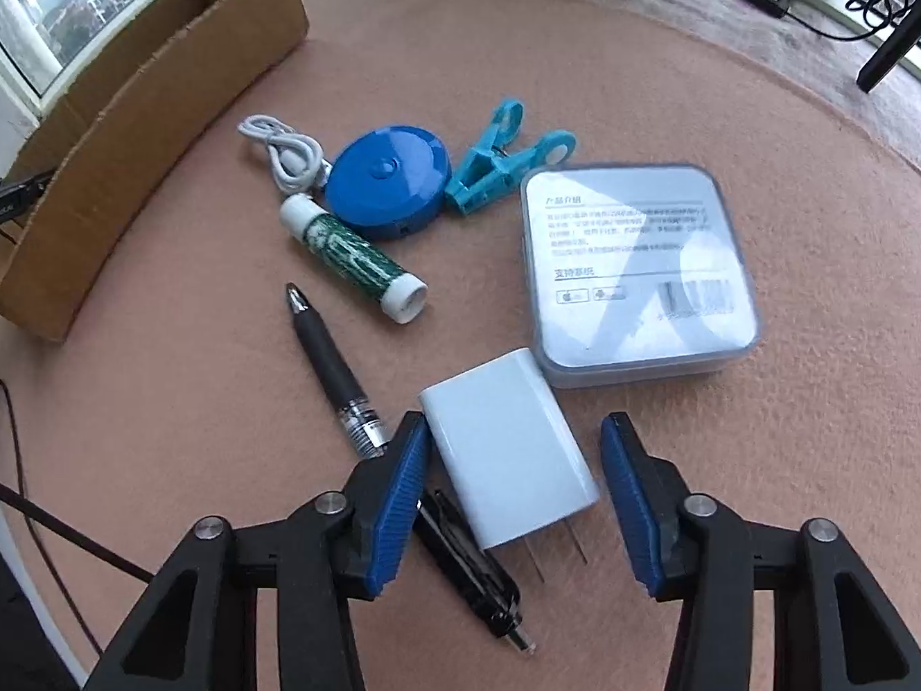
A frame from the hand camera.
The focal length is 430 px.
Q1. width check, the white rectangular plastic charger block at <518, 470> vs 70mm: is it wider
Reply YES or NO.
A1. NO

